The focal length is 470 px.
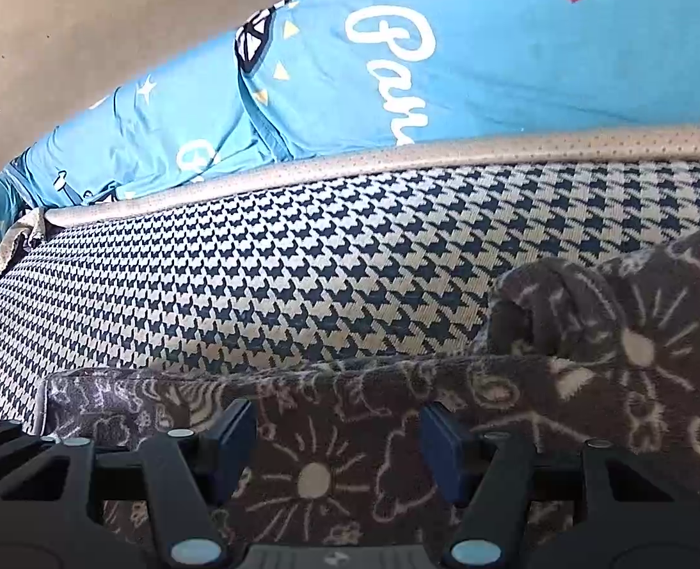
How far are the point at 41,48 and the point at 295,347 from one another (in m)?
1.480

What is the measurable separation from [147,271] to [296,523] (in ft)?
1.207

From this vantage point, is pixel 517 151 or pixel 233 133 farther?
pixel 233 133

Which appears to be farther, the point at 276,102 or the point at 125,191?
the point at 125,191

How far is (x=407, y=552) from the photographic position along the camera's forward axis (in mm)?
56

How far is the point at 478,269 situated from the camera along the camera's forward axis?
277 millimetres

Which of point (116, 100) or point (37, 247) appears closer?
point (116, 100)

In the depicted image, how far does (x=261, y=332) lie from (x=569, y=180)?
0.241m

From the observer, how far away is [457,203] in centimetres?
33.6

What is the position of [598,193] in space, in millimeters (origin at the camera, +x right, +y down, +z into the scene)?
(165, -61, 283)

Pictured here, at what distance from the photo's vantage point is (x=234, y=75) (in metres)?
0.483

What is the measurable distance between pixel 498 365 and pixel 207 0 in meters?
1.803

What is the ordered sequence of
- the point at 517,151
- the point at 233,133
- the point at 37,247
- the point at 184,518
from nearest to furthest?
the point at 184,518, the point at 517,151, the point at 233,133, the point at 37,247

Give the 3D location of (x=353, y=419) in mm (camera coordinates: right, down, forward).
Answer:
(2, 55, 190)

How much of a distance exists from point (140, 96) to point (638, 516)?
68.5cm

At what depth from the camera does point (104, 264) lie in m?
0.543

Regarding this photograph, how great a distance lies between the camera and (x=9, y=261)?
0.753 metres

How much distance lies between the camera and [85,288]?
52.2 centimetres

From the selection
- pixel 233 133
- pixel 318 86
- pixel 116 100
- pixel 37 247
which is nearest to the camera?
pixel 318 86

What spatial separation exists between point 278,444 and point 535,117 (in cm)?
31.6

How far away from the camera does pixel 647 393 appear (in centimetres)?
11.1

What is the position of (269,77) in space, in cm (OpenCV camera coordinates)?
(-8.3, -21.8, 46.3)

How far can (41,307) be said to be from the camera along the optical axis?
548 mm
